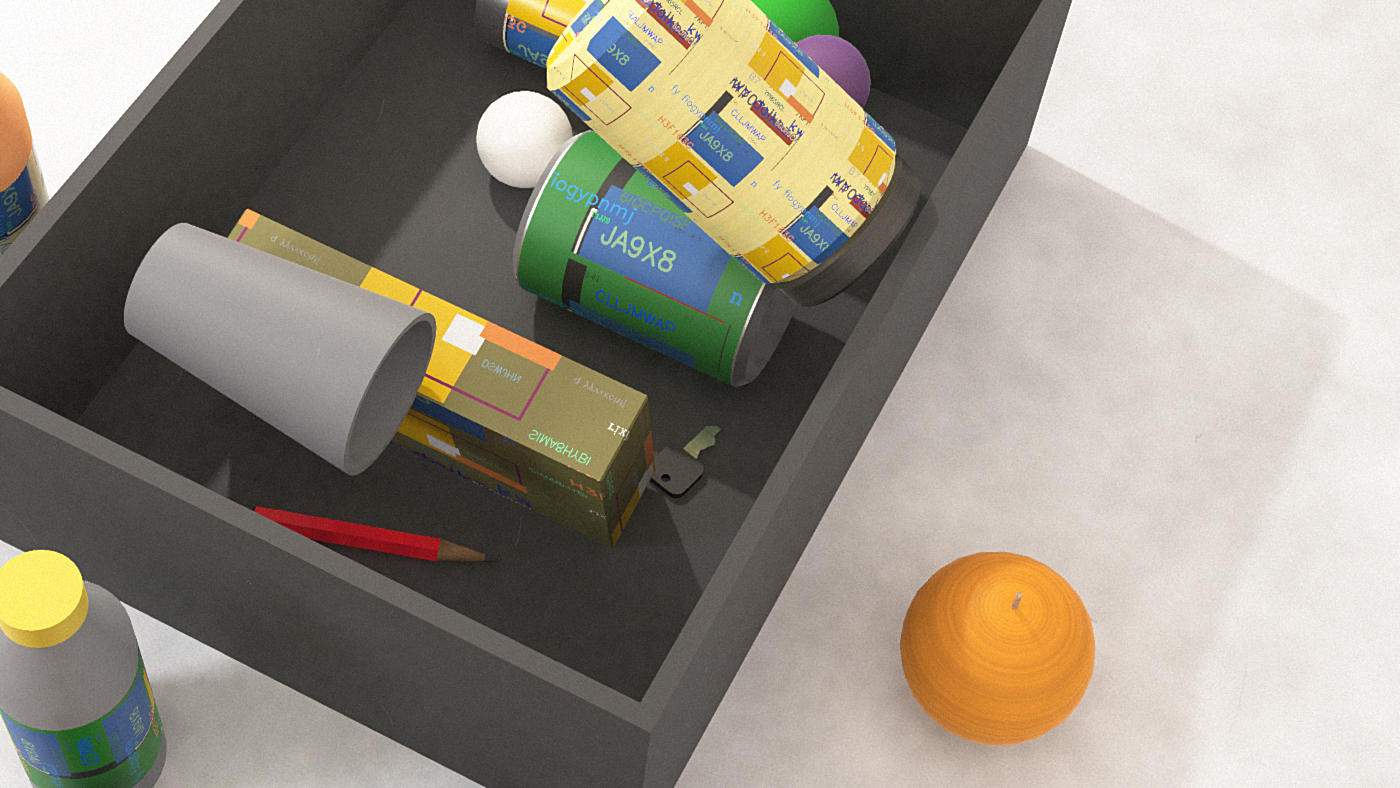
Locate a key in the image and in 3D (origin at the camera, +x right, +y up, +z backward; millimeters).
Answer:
(683, 463), at (-7, -29, -952)

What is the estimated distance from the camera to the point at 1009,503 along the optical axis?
0.96 meters

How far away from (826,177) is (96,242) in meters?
0.29

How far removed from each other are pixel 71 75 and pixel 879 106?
0.37 m

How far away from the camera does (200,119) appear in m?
0.93

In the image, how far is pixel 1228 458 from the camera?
982 millimetres

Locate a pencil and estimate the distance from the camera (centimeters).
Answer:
(371, 537), 91.6 centimeters

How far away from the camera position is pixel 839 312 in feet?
3.29

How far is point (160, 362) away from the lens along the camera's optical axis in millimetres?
964

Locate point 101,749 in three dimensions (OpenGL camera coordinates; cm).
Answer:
(-21.3, -12.7, -81.1)

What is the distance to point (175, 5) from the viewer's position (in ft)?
3.52

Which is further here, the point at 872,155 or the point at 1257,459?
the point at 1257,459

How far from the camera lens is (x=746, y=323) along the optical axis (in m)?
0.92

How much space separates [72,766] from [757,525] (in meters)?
0.26

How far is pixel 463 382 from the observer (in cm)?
87.3

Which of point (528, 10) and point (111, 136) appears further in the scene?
point (528, 10)

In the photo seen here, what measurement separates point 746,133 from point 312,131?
0.894ft

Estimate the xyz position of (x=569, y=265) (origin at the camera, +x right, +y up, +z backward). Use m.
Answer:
(-0.054, 0.053, -0.942)

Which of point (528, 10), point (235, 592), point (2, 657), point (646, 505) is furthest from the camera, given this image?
point (528, 10)
